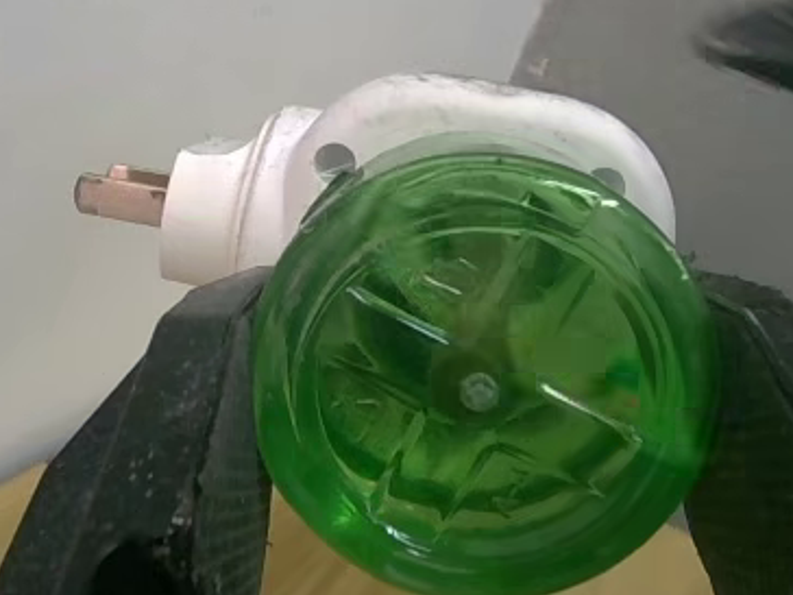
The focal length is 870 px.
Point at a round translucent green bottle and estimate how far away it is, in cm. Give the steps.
Position in the image: (486, 347)
Endpoints: (255, 375), (715, 375)
Size in pixels = 715 - 255 = 460 px
Physical size ~ 4.2 cm
Distance = focal length * physical size / size in pixels = 870 * 4.2 / 460 = 7.9 cm
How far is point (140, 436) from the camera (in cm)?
6.7
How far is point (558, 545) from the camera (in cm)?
8.2
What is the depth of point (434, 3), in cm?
46.7
